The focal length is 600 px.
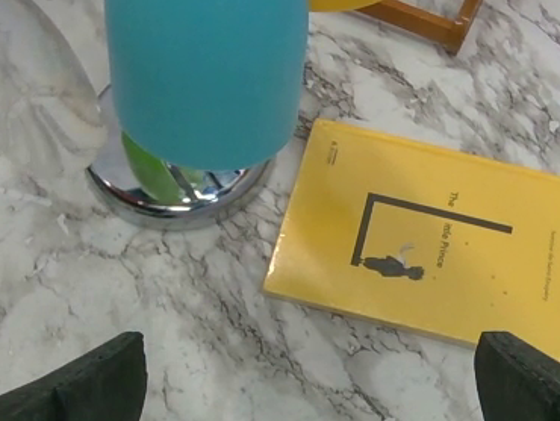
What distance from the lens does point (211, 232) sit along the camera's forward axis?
0.446 meters

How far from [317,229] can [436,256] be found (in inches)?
3.46

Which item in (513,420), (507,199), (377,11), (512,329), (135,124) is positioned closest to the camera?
(513,420)

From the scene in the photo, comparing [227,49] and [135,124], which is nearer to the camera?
[227,49]

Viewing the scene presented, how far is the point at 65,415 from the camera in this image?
0.104m

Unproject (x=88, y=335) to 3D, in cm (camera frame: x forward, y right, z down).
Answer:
(41.3, -13.0, 8.6)

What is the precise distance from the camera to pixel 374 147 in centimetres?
45.9

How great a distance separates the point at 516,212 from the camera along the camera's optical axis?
16.96 inches

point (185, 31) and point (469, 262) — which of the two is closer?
point (185, 31)

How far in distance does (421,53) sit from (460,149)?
0.100 metres

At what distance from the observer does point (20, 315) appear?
0.421 m

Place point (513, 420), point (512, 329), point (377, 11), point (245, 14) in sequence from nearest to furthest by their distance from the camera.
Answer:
point (513, 420) → point (245, 14) → point (512, 329) → point (377, 11)

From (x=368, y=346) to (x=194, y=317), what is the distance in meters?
0.122

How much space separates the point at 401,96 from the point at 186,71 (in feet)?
1.021

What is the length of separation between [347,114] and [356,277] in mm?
148

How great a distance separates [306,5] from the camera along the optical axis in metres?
0.234

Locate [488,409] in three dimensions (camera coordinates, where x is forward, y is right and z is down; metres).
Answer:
(0.133, 0.049, 0.047)

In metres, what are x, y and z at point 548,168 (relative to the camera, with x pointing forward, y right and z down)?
(0.465, 0.216, -0.034)

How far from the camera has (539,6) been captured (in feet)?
1.791

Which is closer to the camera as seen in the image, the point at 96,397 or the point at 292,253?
the point at 96,397

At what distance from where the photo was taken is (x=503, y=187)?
441 millimetres

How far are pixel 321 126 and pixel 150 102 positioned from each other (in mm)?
246

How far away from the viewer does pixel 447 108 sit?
493 millimetres
